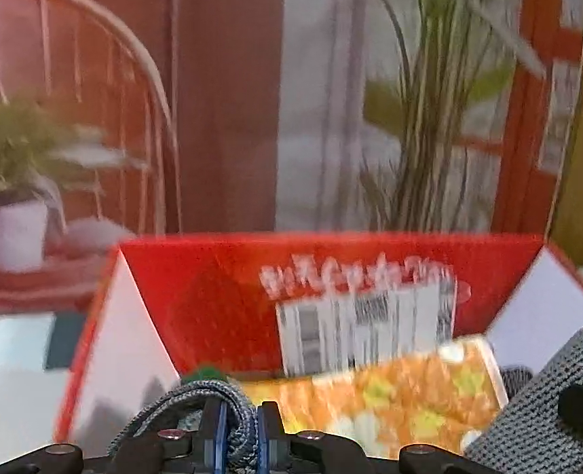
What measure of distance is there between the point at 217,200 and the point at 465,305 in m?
0.316

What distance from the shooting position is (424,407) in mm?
265

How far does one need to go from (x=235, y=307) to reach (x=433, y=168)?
1.184ft

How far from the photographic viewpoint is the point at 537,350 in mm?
321

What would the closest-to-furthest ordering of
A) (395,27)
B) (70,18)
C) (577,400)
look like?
(577,400) → (70,18) → (395,27)

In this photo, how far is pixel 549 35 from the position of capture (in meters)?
0.535

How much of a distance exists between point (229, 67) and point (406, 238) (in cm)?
27.8

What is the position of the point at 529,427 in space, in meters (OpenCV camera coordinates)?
(0.101, 0.076, 0.182)

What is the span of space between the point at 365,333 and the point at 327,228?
10.70 inches

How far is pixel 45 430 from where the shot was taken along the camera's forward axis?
320mm

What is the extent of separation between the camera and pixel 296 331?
351 mm

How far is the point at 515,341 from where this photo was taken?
0.344 meters

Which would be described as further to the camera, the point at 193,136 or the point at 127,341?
the point at 193,136

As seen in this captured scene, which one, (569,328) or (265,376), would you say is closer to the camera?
(569,328)

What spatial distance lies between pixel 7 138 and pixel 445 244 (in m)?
0.447

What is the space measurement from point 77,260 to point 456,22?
0.521m

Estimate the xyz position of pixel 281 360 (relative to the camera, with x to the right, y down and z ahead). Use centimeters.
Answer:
(-0.7, 9.0, 36.1)

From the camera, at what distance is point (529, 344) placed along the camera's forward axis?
1.080 ft

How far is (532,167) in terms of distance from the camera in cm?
61.8

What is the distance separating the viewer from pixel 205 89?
19.84 inches

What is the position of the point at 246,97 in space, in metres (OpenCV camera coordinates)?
(-0.045, -0.148, 0.519)

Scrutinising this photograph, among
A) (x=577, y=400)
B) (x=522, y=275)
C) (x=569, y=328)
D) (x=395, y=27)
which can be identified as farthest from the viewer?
(x=395, y=27)

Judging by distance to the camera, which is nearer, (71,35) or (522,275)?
(522,275)
